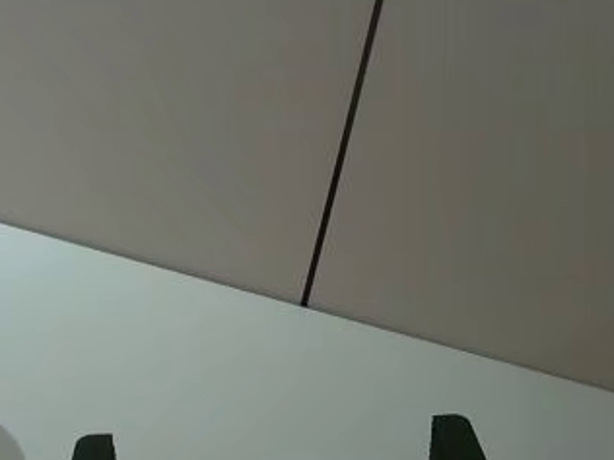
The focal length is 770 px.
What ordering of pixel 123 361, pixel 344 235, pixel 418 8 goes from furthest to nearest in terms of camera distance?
pixel 344 235
pixel 123 361
pixel 418 8

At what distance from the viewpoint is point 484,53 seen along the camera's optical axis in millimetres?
409

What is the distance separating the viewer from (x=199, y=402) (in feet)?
1.39

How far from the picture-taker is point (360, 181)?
462mm

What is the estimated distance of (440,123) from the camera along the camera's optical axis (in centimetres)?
43.4

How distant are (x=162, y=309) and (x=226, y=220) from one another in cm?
7.0

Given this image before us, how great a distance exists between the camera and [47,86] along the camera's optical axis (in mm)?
465

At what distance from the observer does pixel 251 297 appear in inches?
20.15

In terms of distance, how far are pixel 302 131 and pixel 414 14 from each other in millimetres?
93

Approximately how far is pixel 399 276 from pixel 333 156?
3.61 inches

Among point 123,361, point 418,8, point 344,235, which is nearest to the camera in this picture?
point 418,8

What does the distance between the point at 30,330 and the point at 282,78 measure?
209mm

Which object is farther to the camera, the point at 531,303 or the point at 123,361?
the point at 531,303

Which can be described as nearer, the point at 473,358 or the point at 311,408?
the point at 311,408

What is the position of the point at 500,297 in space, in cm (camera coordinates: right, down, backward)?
(11.9, 4.2, -48.5)

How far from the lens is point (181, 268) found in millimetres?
517

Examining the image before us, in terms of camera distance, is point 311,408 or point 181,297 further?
point 181,297

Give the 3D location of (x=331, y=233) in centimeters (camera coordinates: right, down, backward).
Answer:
(1.5, 0.2, -48.4)

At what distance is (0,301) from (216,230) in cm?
14.1

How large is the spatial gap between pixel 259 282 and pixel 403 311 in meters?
0.10

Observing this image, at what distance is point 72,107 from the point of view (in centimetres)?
47.0

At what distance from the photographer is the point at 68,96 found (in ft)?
1.53

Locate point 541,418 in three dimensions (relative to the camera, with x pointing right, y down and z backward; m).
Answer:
(0.141, 0.114, -0.473)
